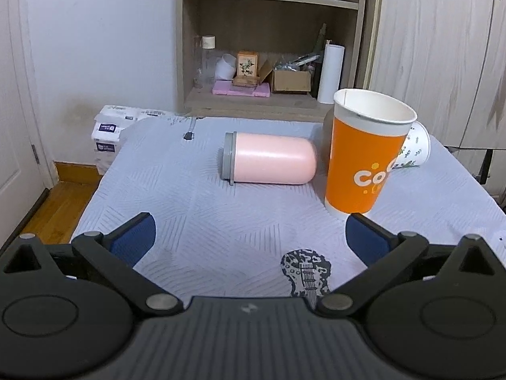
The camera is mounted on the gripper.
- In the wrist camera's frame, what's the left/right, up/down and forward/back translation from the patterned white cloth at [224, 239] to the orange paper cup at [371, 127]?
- right 13.8 cm, then up 11.3 cm, then back 3.6 cm
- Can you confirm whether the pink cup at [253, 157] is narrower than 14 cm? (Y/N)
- Y
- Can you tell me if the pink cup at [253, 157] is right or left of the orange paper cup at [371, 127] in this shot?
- left
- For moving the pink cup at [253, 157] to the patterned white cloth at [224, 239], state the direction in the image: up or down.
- down
